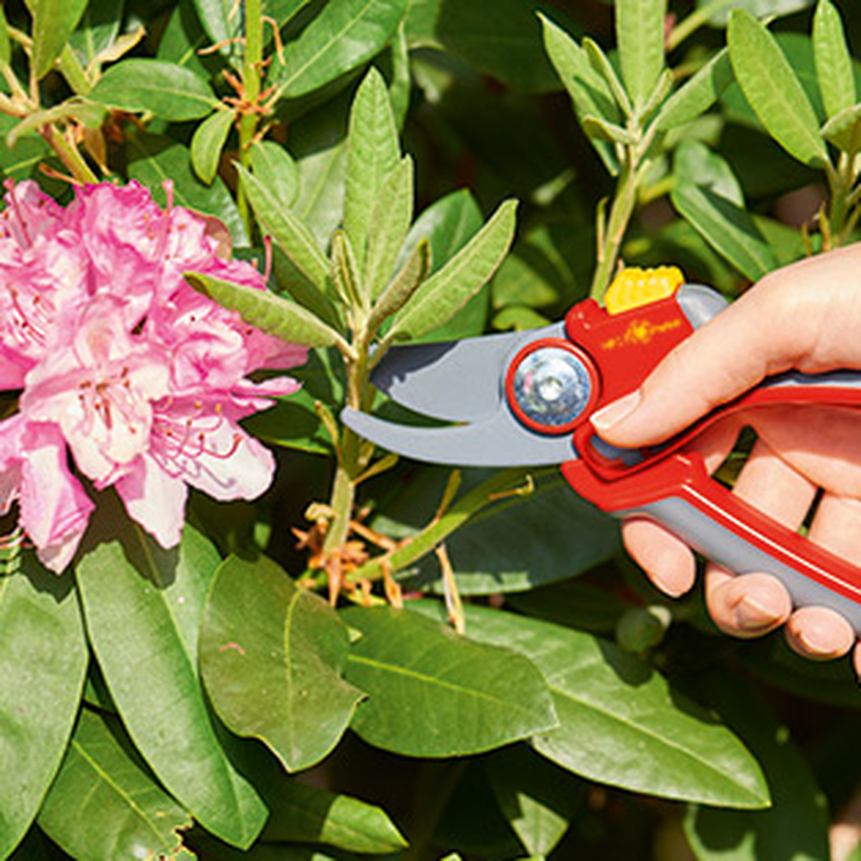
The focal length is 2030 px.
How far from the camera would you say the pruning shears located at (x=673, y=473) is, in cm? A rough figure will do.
Approximately 55 cm
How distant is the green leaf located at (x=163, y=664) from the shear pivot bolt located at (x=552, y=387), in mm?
Approximately 126 mm
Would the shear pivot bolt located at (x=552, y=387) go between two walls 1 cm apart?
No
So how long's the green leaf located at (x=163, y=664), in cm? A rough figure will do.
Approximately 10 cm
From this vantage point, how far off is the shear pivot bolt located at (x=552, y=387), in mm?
Approximately 548 mm
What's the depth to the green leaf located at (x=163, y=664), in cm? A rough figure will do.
Approximately 54 cm
